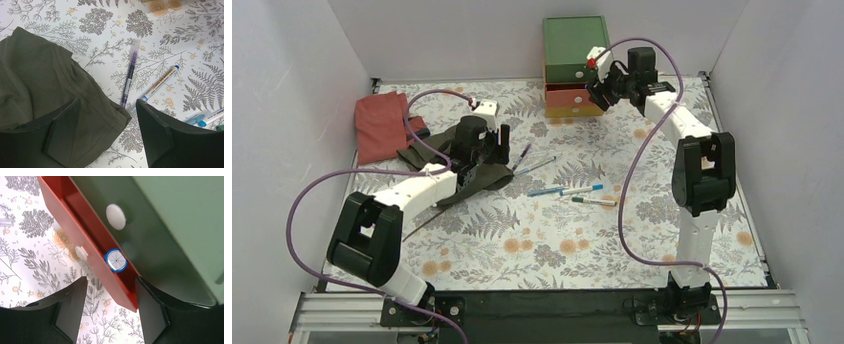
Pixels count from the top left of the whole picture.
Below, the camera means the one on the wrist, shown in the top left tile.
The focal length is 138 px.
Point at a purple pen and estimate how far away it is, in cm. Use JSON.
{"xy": [129, 77], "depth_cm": 25.7}
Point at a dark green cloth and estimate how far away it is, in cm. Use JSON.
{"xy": [52, 80], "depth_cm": 22.3}
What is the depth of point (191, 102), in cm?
27.0
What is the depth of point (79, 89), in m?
0.213
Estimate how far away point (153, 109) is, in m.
0.109
